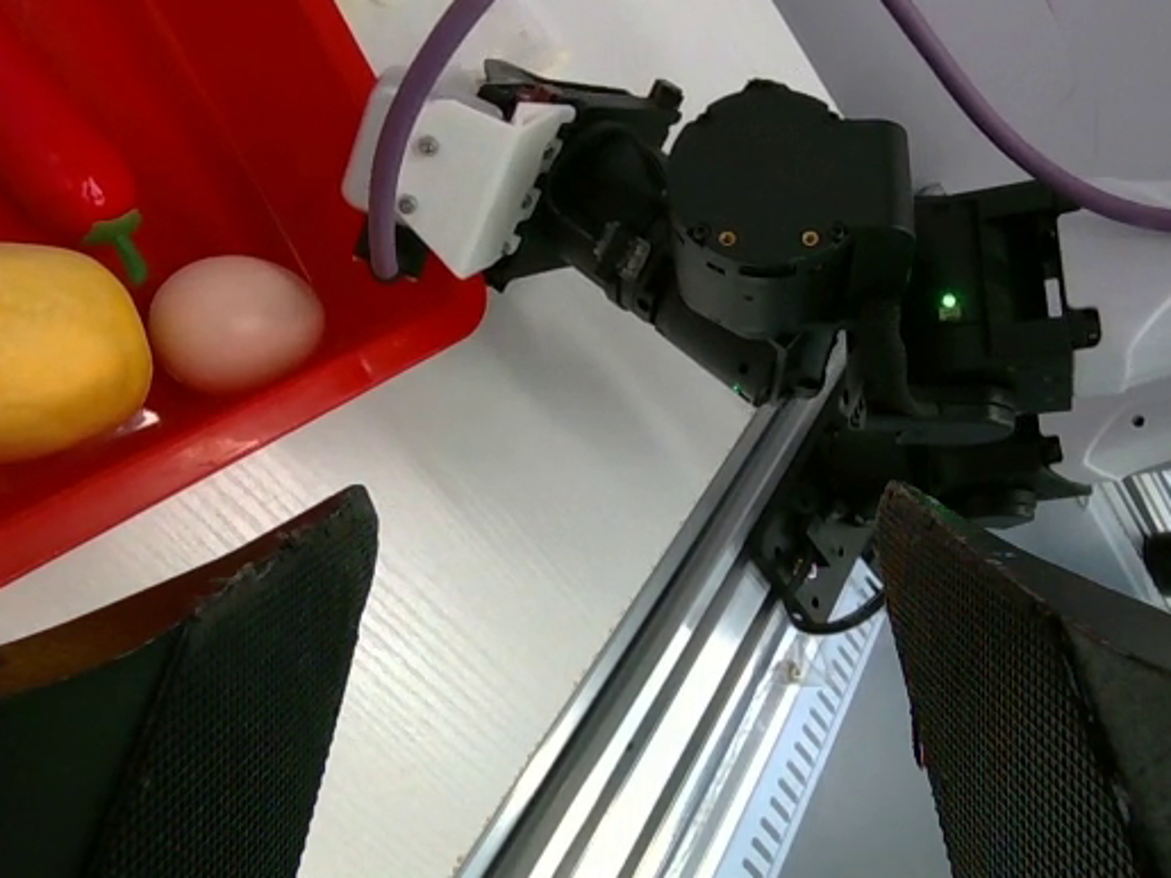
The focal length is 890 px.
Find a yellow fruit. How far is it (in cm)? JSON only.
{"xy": [26, 337], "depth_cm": 23.1}
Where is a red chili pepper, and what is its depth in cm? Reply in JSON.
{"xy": [26, 128], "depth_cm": 26.9}
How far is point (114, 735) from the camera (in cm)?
7.5
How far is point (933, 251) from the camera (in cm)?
29.0
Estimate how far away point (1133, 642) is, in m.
0.084
